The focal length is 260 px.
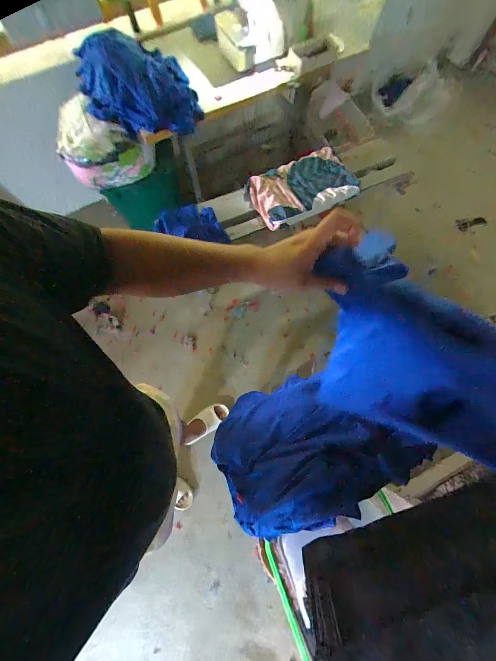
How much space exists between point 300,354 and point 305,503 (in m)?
0.822

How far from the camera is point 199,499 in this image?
1.253 m

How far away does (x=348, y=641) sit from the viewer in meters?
0.416

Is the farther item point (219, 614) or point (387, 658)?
point (219, 614)

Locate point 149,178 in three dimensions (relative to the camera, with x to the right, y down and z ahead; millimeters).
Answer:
(-409, -632, 1060)

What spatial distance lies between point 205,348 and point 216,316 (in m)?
0.194

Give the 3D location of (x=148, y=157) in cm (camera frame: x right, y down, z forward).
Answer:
(-39.3, -68.5, 101.1)

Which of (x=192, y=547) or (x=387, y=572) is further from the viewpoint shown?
(x=192, y=547)

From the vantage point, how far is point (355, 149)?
130.4 cm

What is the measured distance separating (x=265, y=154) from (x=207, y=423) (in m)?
1.619

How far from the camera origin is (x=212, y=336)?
1472 millimetres

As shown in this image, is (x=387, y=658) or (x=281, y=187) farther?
(x=281, y=187)

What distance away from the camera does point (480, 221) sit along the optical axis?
174.2 centimetres

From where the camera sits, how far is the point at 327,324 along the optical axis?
140.6 cm

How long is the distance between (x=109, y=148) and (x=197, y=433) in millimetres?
1256

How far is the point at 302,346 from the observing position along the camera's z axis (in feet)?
4.733

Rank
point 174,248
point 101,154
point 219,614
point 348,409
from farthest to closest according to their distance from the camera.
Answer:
point 219,614 → point 101,154 → point 348,409 → point 174,248

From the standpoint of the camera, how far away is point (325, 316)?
4.617 feet

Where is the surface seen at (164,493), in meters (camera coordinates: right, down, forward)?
(-0.146, 0.286, 0.450)

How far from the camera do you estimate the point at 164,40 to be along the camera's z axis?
1.064m

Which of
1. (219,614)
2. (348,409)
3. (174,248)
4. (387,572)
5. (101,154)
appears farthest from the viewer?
(219,614)

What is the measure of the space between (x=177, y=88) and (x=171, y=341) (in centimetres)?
107.5

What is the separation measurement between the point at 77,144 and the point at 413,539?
1546 millimetres
